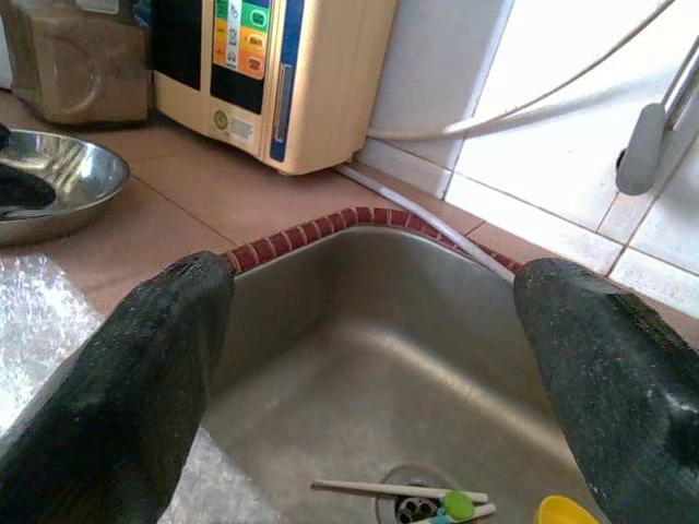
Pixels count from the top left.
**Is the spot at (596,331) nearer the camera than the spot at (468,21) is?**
yes

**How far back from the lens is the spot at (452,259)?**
0.43 metres

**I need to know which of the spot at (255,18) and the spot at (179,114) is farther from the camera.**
the spot at (179,114)

